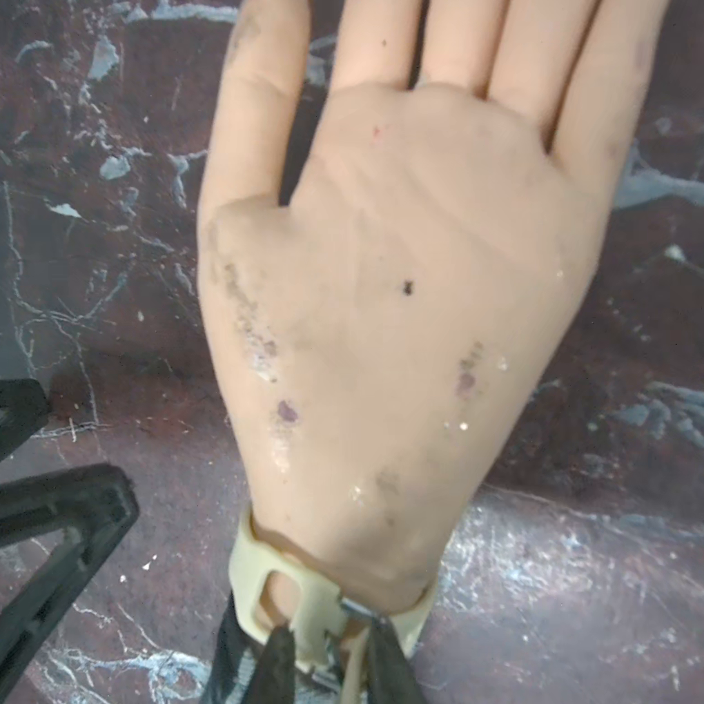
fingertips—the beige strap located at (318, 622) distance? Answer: 7 mm
